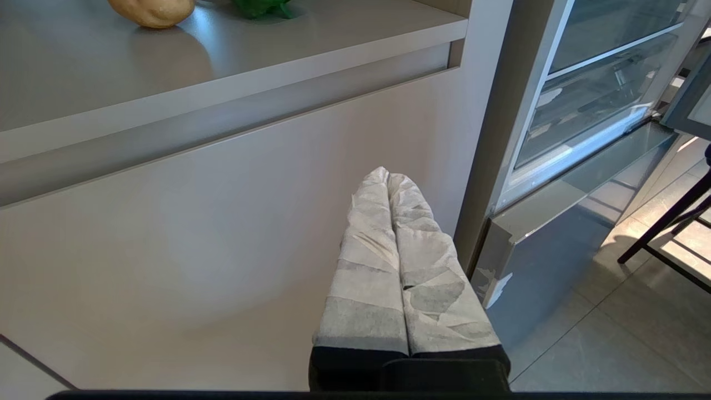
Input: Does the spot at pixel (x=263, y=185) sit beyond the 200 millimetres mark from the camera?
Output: yep
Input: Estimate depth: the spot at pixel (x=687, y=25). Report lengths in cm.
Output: 66.6 centimetres
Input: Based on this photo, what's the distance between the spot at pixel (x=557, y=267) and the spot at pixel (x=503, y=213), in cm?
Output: 35.6 centimetres
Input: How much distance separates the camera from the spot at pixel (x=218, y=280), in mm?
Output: 354 millimetres
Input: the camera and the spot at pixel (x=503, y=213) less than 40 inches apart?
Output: yep
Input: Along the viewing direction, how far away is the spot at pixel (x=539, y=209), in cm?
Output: 61.2 centimetres
